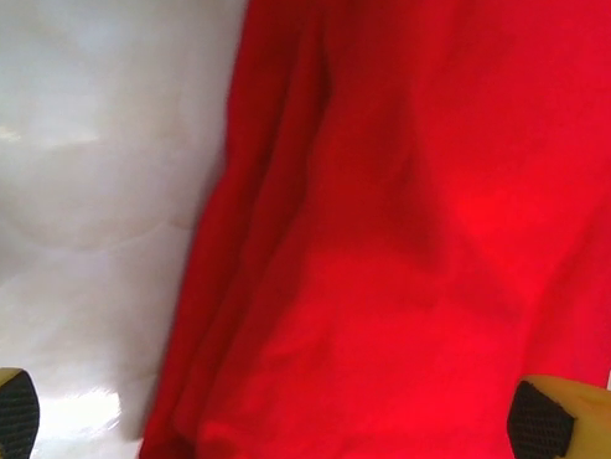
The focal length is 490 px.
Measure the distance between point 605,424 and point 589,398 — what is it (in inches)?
0.40

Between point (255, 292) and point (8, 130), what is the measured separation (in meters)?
0.07

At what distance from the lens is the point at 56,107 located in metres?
0.10

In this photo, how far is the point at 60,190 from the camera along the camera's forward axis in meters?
0.11

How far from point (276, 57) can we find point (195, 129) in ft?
0.09

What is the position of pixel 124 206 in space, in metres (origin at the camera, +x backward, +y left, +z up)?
(-0.119, 0.045, 0.006)

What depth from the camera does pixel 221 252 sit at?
0.13 m

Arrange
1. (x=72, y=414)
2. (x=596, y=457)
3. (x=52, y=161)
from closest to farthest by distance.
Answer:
(x=596, y=457), (x=52, y=161), (x=72, y=414)

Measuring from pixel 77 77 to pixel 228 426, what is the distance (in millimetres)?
90

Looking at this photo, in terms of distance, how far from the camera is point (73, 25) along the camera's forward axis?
0.10 metres

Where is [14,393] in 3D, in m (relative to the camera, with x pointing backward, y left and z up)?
(-0.085, 0.053, -0.030)

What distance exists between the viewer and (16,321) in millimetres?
111

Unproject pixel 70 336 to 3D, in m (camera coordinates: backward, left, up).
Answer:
(-0.120, 0.060, -0.027)

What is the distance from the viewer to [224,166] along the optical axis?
132mm

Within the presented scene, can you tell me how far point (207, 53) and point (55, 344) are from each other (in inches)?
3.25

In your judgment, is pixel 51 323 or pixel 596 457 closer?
pixel 596 457

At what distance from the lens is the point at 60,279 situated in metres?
0.11

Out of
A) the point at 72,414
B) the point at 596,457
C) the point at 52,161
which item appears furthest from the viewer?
the point at 72,414

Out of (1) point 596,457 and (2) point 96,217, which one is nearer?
(1) point 596,457

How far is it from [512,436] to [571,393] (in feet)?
0.07

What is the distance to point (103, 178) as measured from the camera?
4.48 inches

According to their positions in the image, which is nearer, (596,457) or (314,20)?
(596,457)

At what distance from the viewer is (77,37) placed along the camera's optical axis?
102 mm
